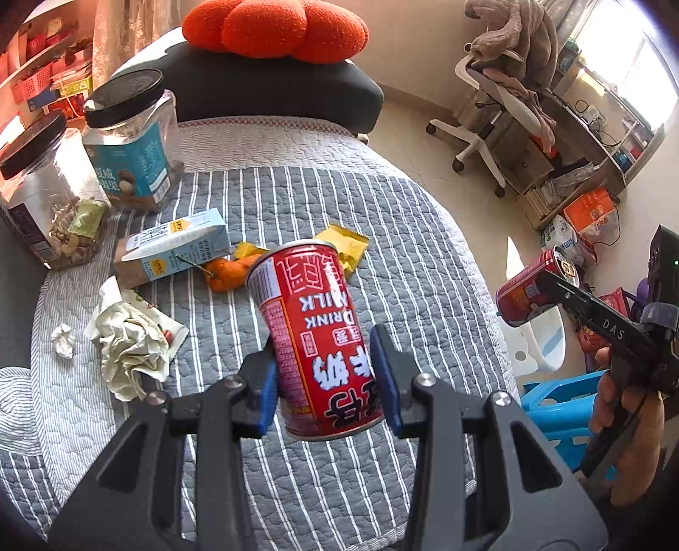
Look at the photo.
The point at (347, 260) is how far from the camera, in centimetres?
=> 30.0 centimetres.
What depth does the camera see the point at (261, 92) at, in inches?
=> 14.6 inches.
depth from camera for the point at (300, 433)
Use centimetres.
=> 8.9 centimetres.
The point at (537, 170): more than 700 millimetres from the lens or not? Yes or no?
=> Yes.
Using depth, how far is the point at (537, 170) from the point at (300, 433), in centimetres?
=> 209.1 centimetres.
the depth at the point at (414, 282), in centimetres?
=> 33.2 centimetres.
